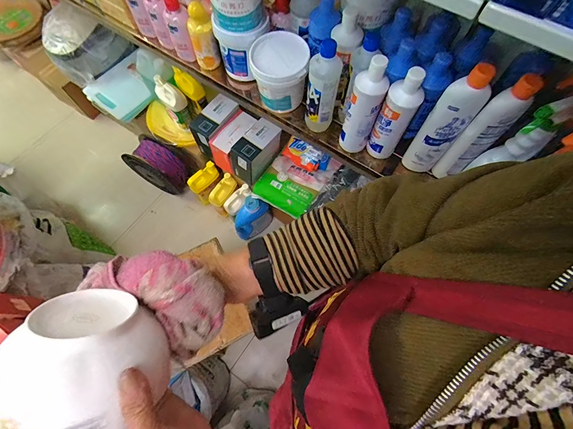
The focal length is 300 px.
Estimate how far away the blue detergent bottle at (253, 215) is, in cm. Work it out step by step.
Edge pixels: (264, 201), (241, 239)
Real span ≈ 19.2 cm
Span in the image = √((264 − 241)² + (239 − 201)²) = 44 px
Distance = focal length × real span / span in the image = 300 × 19.2 / 44 = 130.9 cm
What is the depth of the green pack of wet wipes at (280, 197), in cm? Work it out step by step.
Edge pixels: (257, 180), (310, 208)
Real span ≈ 23.5 cm
Span in the image = √((310 − 257)² + (208 − 180)²) = 60 px
Distance = focal length × real span / span in the image = 300 × 23.5 / 60 = 117.5 cm
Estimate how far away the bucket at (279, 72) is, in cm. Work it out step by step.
Edge pixels: (279, 30), (279, 113)
Real span ≈ 18.8 cm
Span in the image = 113 − 30 = 83 px
Distance = focal length × real span / span in the image = 300 × 18.8 / 83 = 68.0 cm
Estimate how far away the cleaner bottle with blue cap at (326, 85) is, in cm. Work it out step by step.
Edge pixels: (331, 38), (312, 131)
Real span ≈ 19.9 cm
Span in the image = √((331 − 312)² + (131 − 38)²) = 95 px
Distance = focal length × real span / span in the image = 300 × 19.9 / 95 = 62.8 cm
